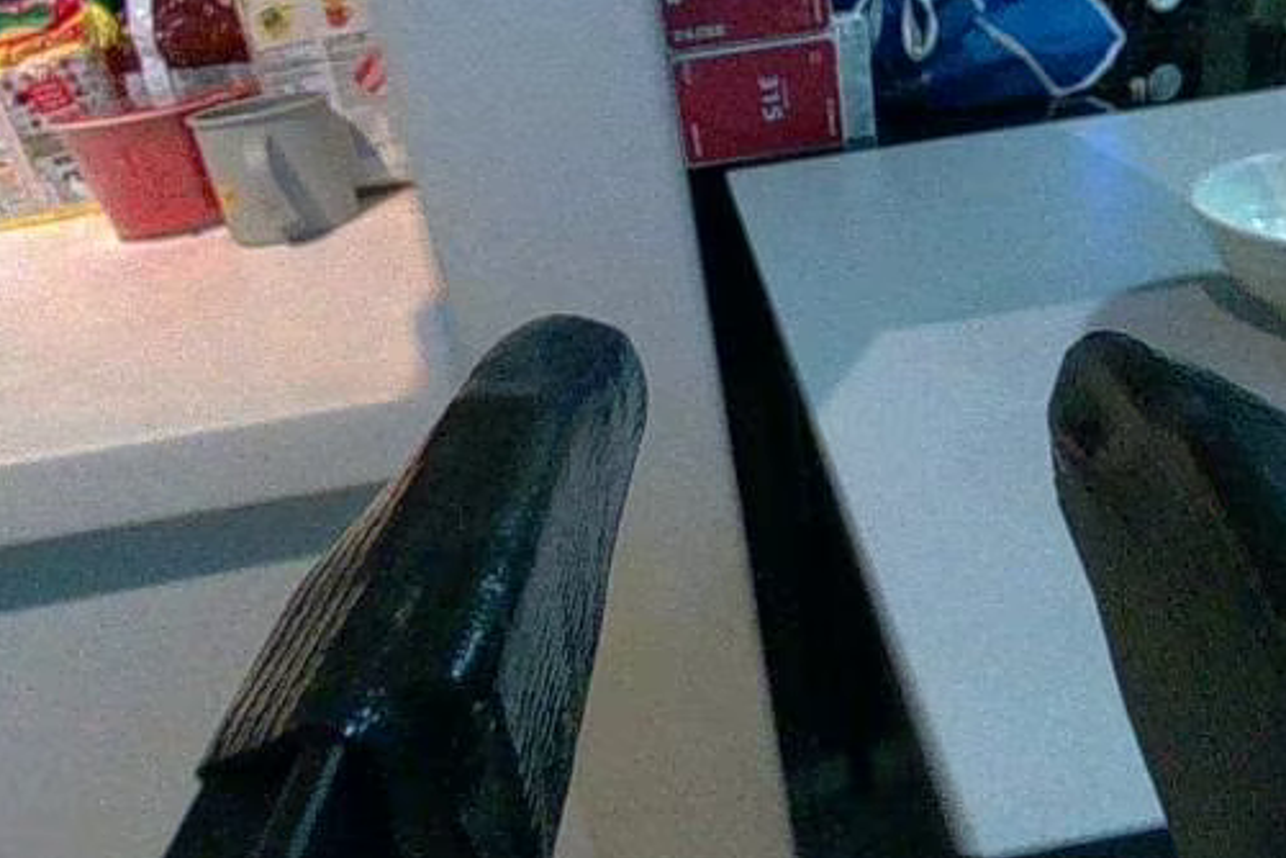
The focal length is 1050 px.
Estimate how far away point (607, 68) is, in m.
0.368
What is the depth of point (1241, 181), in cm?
55.0
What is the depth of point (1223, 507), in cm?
7.1
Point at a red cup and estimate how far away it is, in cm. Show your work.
Pixel: (137, 157)
Edges: (140, 110), (164, 234)
Span in pixels = √((164 − 140)² + (234 − 110)²) = 126 px
True span ≈ 8.3 cm
Distance from the camera = focal length × true span ÷ span in pixels = 1050 × 8.3 ÷ 126 = 69.2 cm
